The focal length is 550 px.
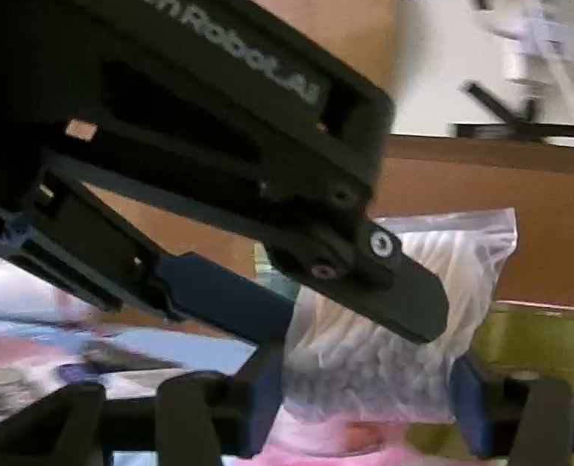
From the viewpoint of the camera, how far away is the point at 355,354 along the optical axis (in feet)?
0.413

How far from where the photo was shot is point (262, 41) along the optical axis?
78 millimetres

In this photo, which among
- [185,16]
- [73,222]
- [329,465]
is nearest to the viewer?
[185,16]

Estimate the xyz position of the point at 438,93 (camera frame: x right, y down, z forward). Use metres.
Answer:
(0.164, -0.154, 0.581)

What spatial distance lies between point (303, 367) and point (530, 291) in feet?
1.601

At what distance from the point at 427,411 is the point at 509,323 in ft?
1.110

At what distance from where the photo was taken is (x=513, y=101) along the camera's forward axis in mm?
565

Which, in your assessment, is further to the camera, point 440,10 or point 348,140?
point 440,10

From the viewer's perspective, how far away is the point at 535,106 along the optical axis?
560mm

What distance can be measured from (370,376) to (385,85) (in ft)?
1.629

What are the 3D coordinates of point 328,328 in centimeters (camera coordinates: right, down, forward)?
(1.0, 2.3, 13.3)

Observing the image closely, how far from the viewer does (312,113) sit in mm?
82

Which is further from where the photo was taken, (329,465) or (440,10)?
(440,10)

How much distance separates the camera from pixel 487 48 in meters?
0.567

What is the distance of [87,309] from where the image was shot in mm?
540

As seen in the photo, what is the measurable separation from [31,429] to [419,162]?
1.745ft

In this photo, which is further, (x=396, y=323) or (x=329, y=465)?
(x=329, y=465)

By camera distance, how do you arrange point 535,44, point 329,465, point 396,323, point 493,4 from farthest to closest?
point 493,4 → point 535,44 → point 329,465 → point 396,323

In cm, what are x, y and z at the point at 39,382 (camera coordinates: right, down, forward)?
(-16.7, 9.9, 33.7)

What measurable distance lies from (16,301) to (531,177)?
21.91 inches

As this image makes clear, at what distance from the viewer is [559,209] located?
537mm

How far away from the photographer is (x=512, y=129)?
56.5 centimetres

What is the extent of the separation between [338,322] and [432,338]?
0.077 ft
